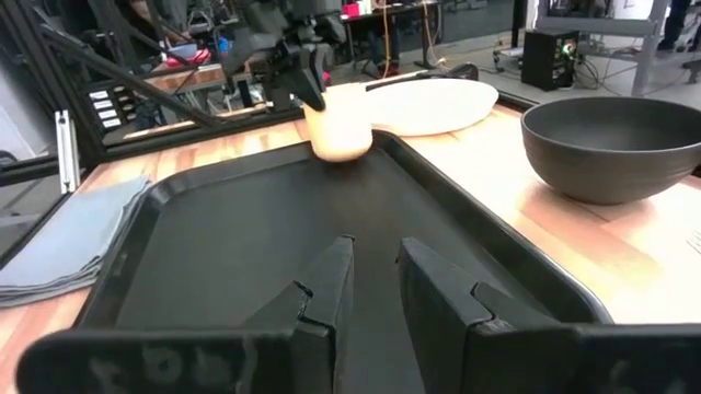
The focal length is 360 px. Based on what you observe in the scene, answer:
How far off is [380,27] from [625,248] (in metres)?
4.586

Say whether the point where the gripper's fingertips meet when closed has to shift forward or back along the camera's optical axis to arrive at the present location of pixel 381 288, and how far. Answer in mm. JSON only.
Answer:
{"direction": "forward", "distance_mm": 185}

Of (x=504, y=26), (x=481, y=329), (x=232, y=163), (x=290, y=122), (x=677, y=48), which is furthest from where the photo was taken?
(x=504, y=26)

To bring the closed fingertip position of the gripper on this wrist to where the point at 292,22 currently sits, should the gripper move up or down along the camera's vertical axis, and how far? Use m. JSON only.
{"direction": "up", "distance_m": 0.211}

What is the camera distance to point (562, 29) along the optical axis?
3.310m

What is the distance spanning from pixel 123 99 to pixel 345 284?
73.63 inches

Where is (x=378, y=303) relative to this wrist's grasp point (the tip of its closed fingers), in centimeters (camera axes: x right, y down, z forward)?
(1.2, 6.6, 17.1)

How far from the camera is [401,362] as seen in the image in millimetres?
234

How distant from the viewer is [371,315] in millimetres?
272

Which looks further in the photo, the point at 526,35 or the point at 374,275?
the point at 526,35

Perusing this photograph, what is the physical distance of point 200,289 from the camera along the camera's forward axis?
32.6cm

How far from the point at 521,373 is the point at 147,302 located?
13.87 inches

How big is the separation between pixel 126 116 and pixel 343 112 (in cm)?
154.4

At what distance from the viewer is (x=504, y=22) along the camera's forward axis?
16.042ft

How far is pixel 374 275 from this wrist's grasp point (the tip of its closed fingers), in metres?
0.207

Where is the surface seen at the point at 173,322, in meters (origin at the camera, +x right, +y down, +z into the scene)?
(-0.147, 0.106, 0.298)

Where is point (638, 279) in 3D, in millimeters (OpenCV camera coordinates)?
(215, 62, 264)

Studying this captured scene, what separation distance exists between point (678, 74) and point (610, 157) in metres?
4.266

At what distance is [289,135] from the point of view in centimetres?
66.2

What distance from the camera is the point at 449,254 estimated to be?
0.317 metres

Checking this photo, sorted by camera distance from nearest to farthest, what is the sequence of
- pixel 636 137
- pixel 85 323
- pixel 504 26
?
pixel 85 323
pixel 636 137
pixel 504 26

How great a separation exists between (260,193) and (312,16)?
0.740 ft

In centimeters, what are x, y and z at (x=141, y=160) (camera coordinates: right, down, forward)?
(-38.5, -6.7, 66.2)

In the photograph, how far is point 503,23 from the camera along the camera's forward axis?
489.4 centimetres

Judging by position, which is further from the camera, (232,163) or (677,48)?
(677,48)

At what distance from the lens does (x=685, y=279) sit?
0.258 m

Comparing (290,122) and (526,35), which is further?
(526,35)
